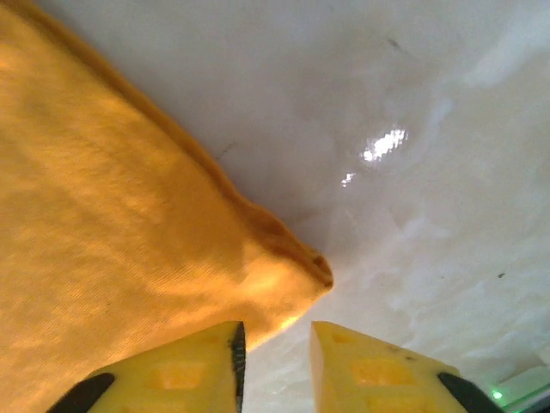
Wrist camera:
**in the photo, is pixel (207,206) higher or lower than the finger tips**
higher

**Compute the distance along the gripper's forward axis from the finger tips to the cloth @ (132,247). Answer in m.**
approximately 0.017 m

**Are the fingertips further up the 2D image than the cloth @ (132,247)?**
no

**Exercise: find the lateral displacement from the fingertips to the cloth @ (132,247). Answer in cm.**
left 4.3 cm

